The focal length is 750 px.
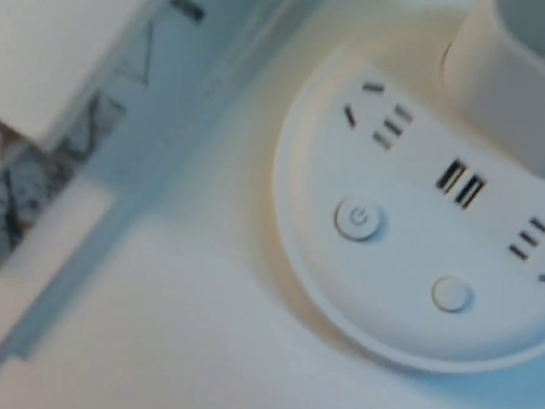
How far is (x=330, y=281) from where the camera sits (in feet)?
0.831

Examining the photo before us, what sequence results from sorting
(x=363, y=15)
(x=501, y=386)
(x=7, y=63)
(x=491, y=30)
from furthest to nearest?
(x=363, y=15) > (x=501, y=386) > (x=7, y=63) > (x=491, y=30)

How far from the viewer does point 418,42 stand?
264mm

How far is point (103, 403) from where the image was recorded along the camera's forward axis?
0.899 feet

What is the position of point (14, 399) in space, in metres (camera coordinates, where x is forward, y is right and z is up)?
(0.274, -0.089, -0.068)

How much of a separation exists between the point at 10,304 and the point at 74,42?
96 mm

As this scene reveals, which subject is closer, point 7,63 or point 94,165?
point 7,63

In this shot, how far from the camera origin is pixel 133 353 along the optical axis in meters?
0.277

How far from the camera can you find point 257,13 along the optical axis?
29.2 cm

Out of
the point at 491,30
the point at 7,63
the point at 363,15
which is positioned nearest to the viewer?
the point at 491,30

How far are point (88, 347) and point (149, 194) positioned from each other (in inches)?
2.32

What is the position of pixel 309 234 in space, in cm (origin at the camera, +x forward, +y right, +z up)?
(25.6, 1.3, -1.0)

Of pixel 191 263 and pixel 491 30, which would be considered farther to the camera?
pixel 191 263

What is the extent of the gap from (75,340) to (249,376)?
6.3 cm

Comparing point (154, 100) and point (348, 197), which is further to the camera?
point (154, 100)

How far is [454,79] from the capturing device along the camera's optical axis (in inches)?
9.74

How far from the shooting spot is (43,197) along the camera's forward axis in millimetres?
283

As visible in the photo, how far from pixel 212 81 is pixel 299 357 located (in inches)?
4.26

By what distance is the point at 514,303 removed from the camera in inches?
9.85

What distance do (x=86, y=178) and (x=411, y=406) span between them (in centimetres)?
14.6

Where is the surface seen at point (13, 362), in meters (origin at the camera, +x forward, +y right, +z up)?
(0.276, -0.090, -0.055)

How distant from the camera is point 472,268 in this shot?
252 millimetres

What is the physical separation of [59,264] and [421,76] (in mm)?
145
